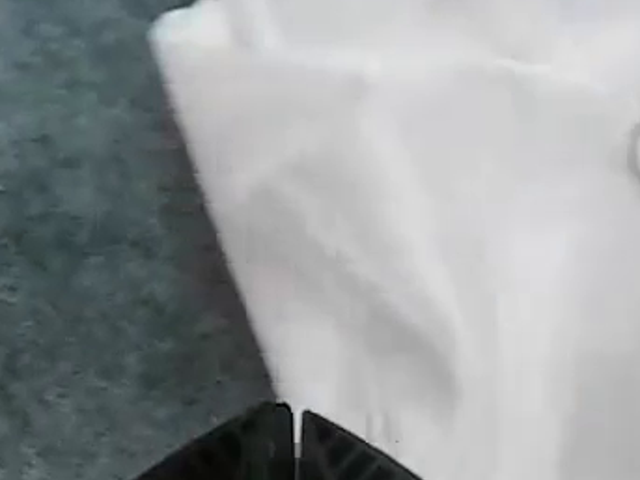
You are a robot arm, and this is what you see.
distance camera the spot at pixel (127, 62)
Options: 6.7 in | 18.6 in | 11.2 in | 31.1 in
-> 6.7 in
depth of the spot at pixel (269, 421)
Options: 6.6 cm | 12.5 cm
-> 12.5 cm
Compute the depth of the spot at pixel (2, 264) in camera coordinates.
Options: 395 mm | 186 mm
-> 186 mm
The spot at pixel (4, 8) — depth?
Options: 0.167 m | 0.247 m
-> 0.167 m
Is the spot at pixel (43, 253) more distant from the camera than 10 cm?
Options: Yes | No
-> Yes
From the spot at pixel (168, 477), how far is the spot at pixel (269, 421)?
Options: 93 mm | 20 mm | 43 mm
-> 20 mm
